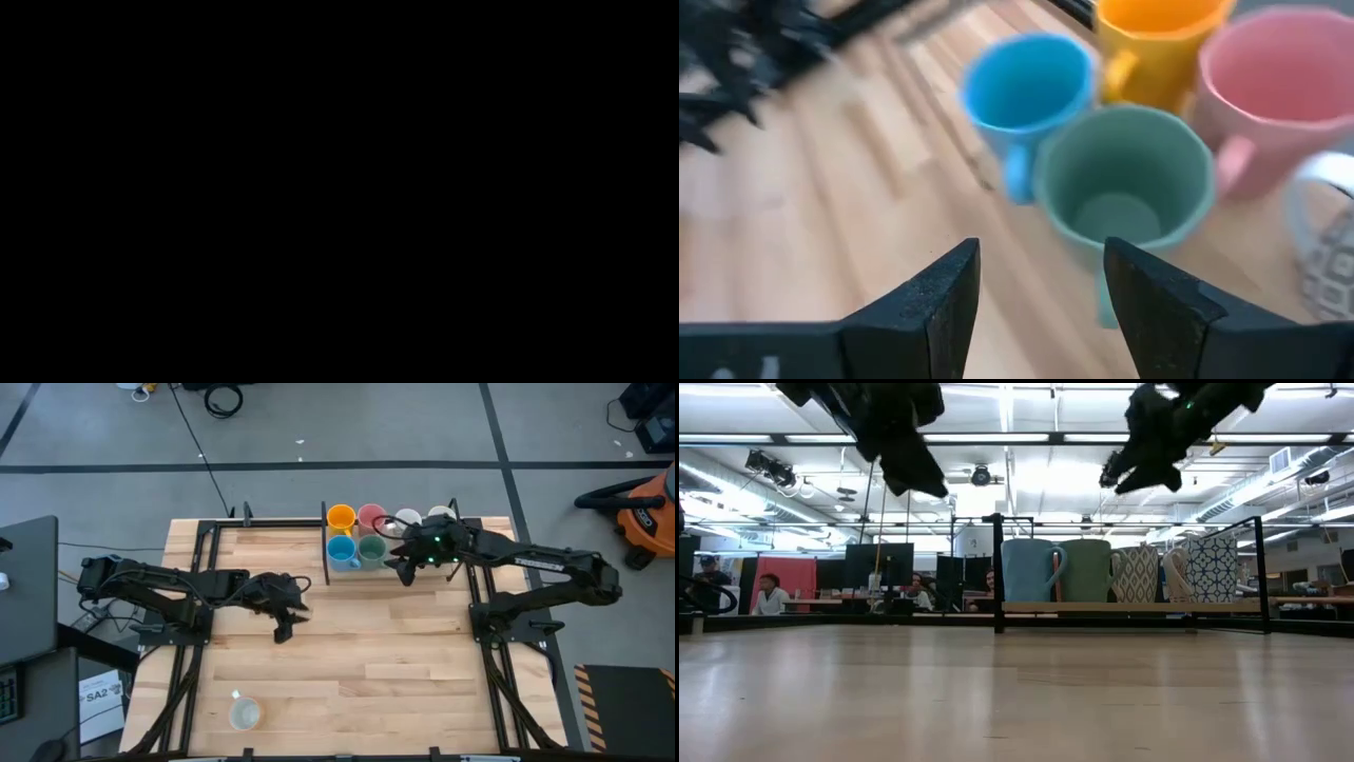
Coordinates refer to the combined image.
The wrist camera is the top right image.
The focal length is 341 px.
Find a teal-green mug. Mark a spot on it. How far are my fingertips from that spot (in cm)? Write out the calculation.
Where the fingertips would meet: at (1048, 249), depth ≈ 10.9 cm
Teal-green mug: at (1122, 179), depth ≈ 23.9 cm
Ahead = object depth - fingertip depth = 23.9 - 10.9 = 13.0 cm
Right of the fingertips ≈ 6.5 cm
Down from the fingertips ≈ -2.7 cm
Distance = √(ahead² + right² + down²) = √(13.0² + 6.5² + (-2.7)²) = 14.8 cm
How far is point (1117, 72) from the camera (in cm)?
22.8
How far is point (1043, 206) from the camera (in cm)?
17.5
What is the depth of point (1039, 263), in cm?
31.0
